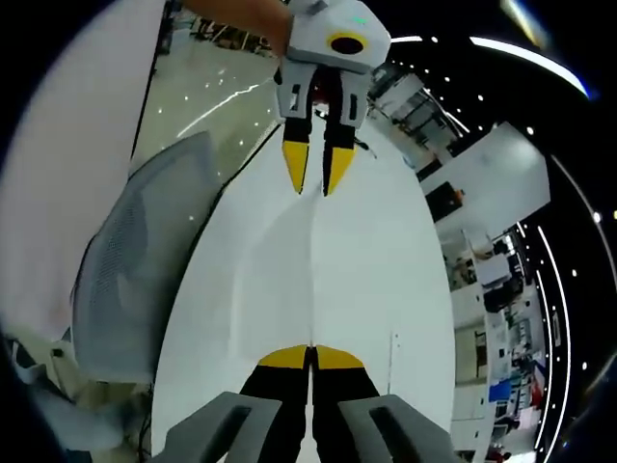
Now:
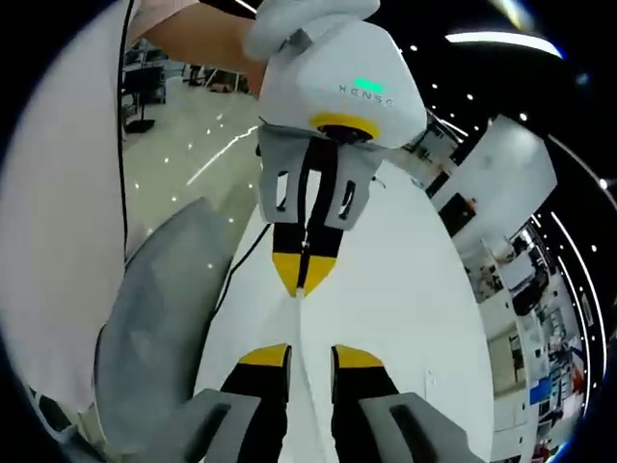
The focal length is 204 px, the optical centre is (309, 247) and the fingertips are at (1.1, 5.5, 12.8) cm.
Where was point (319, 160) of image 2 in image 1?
[325, 79]
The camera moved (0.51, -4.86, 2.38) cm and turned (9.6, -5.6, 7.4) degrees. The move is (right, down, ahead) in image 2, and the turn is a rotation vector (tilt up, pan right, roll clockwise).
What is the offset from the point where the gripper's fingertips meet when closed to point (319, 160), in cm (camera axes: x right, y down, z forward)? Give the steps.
In image 1: (325, 79)
Lens distortion: too large to triangulate
Depth by eye ≈ 13.3 cm
Right of the camera ≈ 0.7 cm
Down from the camera ≈ -6.0 cm
From the fingertips = (right, down, depth) - fingertips = (0.7, -6.0, 13.3) - (1.1, 5.5, 12.8) = (-0.4, -11.5, 0.5) cm
Between the fingers? no
